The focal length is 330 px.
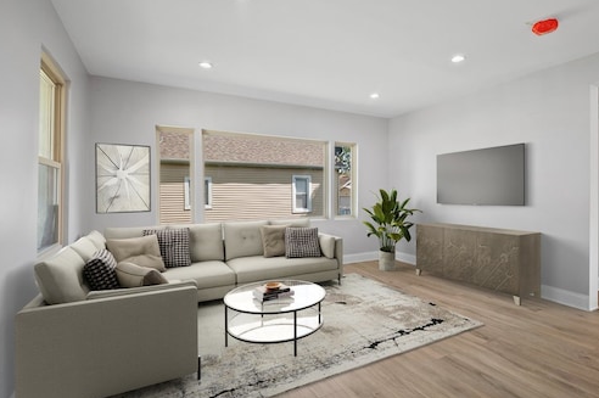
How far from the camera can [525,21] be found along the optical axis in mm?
2484

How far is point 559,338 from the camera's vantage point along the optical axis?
2512mm

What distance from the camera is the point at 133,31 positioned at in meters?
3.05

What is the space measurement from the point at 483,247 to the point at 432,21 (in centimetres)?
253

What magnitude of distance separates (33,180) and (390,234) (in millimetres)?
4190

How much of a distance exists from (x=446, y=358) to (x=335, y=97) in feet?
12.3

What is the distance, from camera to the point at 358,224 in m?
5.76

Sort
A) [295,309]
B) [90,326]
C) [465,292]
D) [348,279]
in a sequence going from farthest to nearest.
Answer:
[348,279] → [465,292] → [295,309] → [90,326]

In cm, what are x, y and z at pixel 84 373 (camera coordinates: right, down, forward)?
(-115, 94, 193)

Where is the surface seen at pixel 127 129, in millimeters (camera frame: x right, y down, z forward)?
(-2104, -866, 4322)

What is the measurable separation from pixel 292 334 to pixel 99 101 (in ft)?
11.8

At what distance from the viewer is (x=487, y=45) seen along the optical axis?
9.72ft

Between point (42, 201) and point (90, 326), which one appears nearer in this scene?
point (90, 326)

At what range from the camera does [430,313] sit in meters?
3.14

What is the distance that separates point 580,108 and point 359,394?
3.55m

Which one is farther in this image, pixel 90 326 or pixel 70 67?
pixel 70 67

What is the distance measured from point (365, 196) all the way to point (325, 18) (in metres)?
3.59

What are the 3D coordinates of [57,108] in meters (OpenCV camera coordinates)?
(-2.14, -0.81, 3.20)

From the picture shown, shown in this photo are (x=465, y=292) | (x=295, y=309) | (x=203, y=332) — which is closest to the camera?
(x=295, y=309)

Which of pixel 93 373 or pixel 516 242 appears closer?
pixel 93 373

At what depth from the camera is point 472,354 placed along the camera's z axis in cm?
235

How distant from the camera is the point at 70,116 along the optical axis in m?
3.30

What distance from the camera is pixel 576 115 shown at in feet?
10.4
